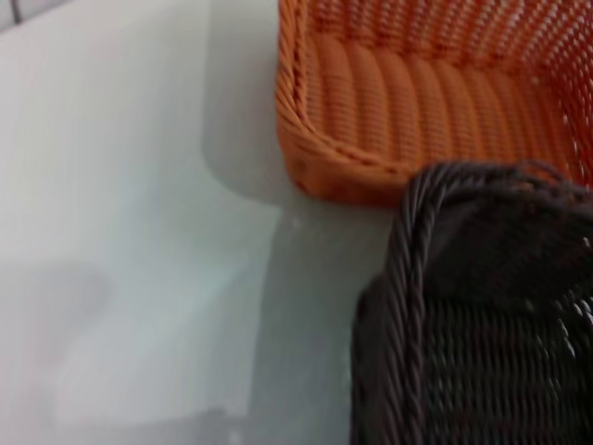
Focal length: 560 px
deeper object, the orange basket @ (417, 93) vs the point at (580, 310) ... orange basket @ (417, 93)
deeper object, the point at (44, 367) vs the point at (514, 50) ... point at (514, 50)
the point at (211, 258) depth (cm) ... 31.4
the point at (434, 389) camera distance (cm) ... 29.2
the point at (304, 424) z-depth (cm) ... 28.3
measured depth of the point at (288, 329) (cm) ... 30.3
